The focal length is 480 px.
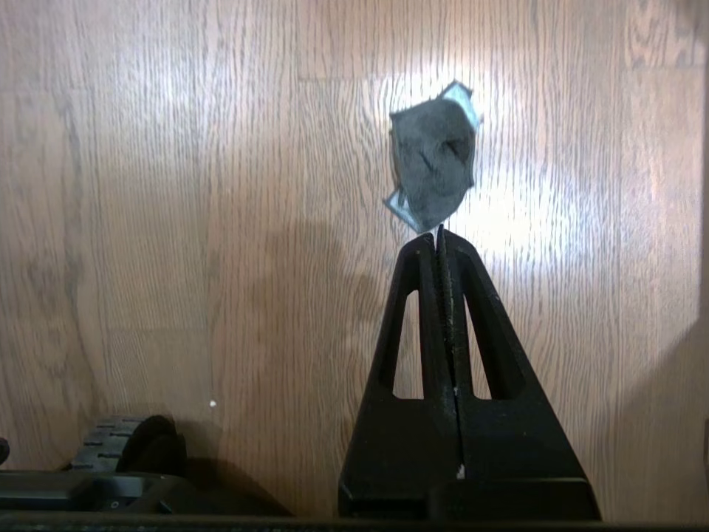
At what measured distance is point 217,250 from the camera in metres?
0.60

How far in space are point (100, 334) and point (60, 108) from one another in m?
0.28

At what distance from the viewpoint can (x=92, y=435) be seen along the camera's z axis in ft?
1.72

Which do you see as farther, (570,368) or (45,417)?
(45,417)

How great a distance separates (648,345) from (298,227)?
0.44 metres

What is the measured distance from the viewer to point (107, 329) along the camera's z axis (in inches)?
24.50

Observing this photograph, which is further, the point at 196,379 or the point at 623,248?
the point at 196,379

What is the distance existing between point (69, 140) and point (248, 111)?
0.742 feet

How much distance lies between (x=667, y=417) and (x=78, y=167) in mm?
775

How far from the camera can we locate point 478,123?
552 mm

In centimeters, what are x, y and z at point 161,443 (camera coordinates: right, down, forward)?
(-22.0, 20.2, 56.5)

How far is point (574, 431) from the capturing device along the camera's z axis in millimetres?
552

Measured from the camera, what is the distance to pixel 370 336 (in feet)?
1.90

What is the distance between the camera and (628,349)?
1.761 ft

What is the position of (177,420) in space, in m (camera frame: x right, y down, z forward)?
(-0.222, 0.194, 0.620)

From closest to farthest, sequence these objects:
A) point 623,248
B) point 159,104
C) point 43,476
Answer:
point 43,476 → point 623,248 → point 159,104

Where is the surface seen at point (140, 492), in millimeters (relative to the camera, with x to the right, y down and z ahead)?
(-183, 194, 426)

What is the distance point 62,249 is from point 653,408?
0.75m

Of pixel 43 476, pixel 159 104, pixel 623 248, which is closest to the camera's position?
pixel 43 476

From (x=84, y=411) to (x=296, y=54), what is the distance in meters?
0.52

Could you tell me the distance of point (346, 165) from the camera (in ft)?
1.88

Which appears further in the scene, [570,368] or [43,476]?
[570,368]

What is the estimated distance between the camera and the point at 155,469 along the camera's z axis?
546 millimetres
